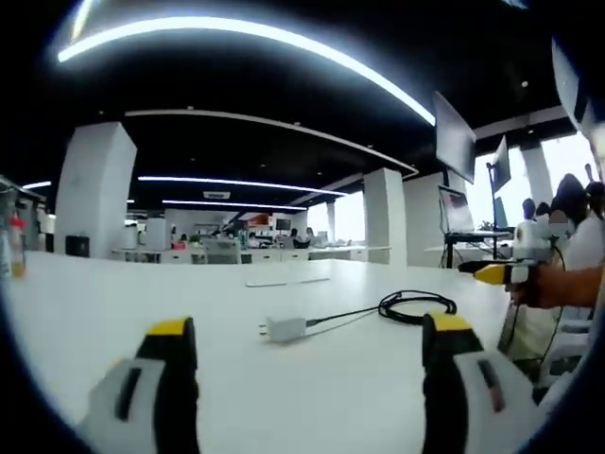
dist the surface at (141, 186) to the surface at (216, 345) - 6.41 metres.
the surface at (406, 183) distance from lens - 5.33 metres.
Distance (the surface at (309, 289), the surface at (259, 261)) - 2.13 metres.
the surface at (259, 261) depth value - 2.55 metres.
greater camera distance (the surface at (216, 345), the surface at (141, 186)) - The surface at (141, 186).
